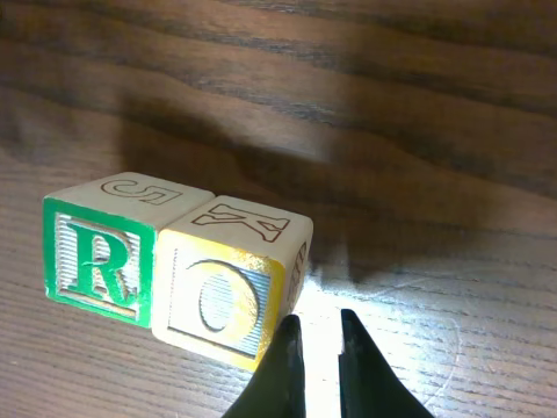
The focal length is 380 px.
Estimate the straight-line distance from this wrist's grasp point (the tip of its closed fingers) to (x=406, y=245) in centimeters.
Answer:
3.7

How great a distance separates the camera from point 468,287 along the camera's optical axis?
0.319 feet

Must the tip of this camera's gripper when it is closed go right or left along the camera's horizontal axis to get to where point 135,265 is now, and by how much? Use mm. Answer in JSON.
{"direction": "left", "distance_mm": 40}

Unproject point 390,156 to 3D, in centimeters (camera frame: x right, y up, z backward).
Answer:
(2.9, 1.3, -9.4)

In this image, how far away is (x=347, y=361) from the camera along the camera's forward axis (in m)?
0.07

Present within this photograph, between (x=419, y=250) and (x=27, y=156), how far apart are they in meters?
0.12

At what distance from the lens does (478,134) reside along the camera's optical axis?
87 mm

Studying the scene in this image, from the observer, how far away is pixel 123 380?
0.14 meters

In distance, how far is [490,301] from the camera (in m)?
0.10

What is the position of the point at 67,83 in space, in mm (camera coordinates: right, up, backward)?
(-62, 37, -116)

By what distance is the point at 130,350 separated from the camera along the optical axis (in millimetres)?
139

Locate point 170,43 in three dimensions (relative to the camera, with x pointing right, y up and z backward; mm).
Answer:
(-29, 44, -103)

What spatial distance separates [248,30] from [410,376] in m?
0.11

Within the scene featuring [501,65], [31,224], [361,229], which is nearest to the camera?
[501,65]

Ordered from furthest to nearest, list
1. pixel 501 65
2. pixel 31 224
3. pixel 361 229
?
pixel 31 224, pixel 361 229, pixel 501 65

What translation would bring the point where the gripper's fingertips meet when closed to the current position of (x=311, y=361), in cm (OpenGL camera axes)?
(0.3, -1.4, -2.3)

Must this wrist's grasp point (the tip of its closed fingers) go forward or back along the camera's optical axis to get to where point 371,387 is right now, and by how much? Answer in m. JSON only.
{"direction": "back", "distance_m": 0.035}

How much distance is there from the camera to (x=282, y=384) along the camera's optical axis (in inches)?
2.48

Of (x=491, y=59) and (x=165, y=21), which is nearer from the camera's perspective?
(x=491, y=59)

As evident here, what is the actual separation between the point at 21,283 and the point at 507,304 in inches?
6.38

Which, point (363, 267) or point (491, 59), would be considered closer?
point (491, 59)

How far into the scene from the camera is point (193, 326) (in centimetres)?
8.9

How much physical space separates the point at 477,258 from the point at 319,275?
0.04 m

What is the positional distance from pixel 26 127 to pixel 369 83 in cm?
10.7

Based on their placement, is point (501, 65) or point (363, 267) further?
point (363, 267)

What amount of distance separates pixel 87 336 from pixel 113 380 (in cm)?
1.9

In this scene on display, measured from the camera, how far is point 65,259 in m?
0.10
